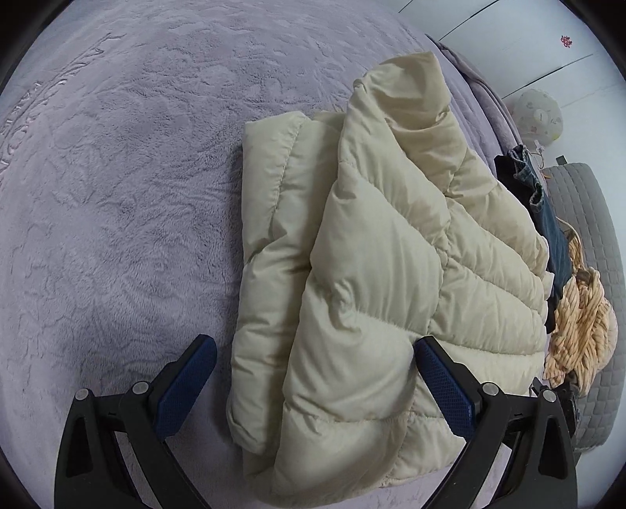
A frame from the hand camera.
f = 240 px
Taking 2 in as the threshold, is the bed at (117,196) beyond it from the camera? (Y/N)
Y
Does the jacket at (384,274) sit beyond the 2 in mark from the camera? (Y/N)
Y
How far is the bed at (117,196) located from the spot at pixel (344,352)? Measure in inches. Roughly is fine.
5 in
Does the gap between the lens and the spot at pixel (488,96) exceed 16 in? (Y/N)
Y
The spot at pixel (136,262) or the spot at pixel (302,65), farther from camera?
the spot at pixel (302,65)
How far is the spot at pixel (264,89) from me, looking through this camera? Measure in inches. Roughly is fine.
6 in
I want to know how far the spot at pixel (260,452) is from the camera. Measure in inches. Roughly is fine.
3 in
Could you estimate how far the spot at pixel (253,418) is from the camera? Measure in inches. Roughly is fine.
3 in
